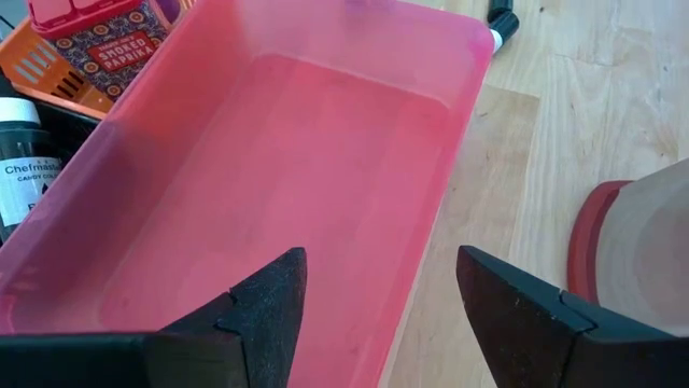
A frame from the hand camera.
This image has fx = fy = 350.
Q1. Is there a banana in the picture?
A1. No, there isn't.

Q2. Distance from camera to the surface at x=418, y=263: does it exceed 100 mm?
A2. yes

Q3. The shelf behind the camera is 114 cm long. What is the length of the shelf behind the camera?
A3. The shelf behind the camera is 114 cm long.

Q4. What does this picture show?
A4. A gripper's two dark fingers reach over a wooden surface beside an empty pink bin, with a few containers around it.

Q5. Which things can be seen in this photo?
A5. A pink bin, an orange basket, a smoked paprika tin, a dark bottle with a white cap, a translucent container with a red rim, a small black object and two gripper fingers.

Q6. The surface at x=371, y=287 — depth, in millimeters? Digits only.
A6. 213

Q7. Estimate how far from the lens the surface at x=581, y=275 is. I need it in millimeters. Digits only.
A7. 202

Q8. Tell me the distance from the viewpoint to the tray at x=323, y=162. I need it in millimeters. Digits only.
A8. 247

